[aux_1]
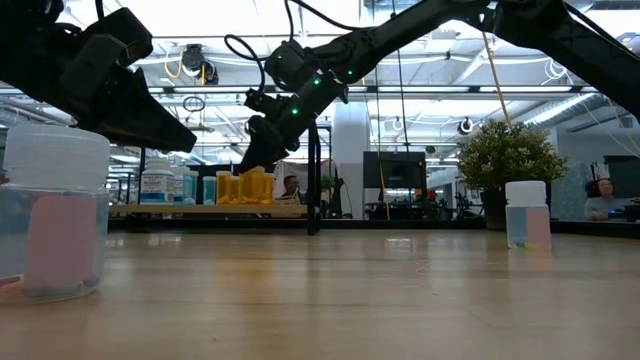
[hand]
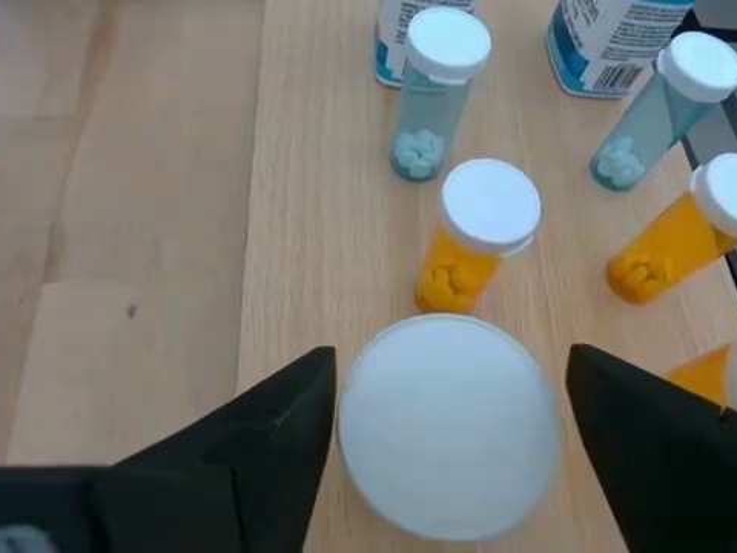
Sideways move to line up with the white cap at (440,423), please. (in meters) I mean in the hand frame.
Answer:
Left: 0.004 m.
